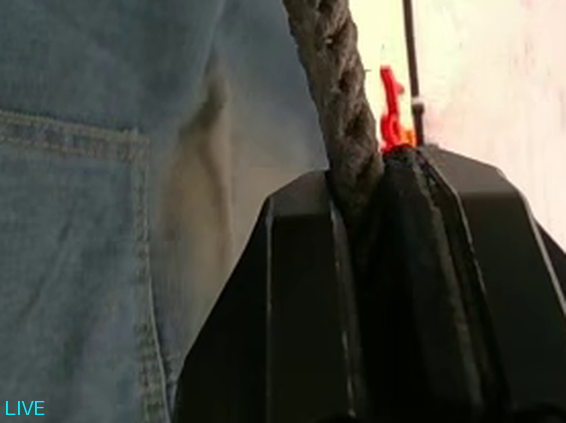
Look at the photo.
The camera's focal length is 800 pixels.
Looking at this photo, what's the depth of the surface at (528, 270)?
Looks like 6.7cm.
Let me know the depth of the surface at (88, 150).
Around 28.0cm.
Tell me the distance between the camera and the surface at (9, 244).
Roughly 24.8cm from the viewpoint.
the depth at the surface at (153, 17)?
Depth: 30.5cm.
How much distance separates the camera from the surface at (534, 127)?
66.9cm from the camera.
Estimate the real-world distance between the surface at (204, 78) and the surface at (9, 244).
The distance is about 12.8cm.
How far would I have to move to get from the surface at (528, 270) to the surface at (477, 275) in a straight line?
That's roughly 0.4cm.
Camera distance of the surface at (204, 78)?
I'd estimate 34.5cm.
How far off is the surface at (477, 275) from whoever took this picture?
About 6.6cm.
